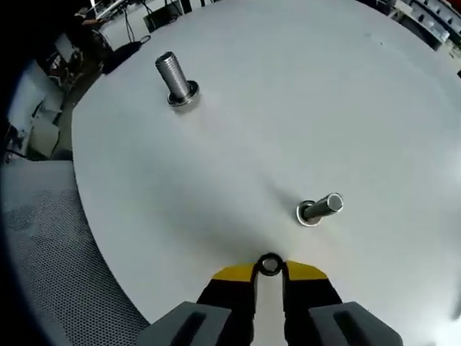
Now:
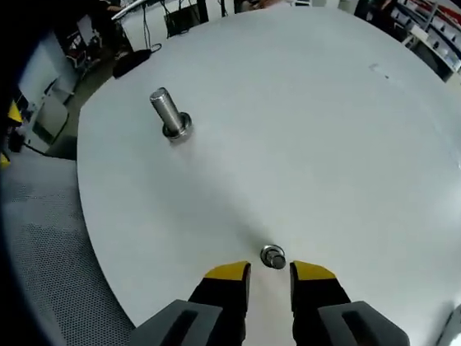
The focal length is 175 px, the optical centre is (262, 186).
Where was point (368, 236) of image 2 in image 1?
[397, 187]
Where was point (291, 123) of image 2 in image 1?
[302, 83]
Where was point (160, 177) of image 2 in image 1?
[168, 149]
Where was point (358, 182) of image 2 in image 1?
[377, 134]
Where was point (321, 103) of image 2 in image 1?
[326, 66]
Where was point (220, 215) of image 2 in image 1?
[243, 177]
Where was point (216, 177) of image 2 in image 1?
[233, 138]
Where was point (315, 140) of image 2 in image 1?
[329, 97]
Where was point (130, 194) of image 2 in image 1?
[134, 175]
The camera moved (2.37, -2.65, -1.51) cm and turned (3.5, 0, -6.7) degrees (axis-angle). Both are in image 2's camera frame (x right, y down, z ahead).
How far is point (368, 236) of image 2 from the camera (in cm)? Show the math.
Same point in image 1: (397, 187)
Lens distortion: too large to triangulate
Depth by eye ≈ 14.8 cm
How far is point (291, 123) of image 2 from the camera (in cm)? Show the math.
Same point in image 1: (302, 83)
Lens distortion: too large to triangulate
Depth by eye ≈ 18.6 cm
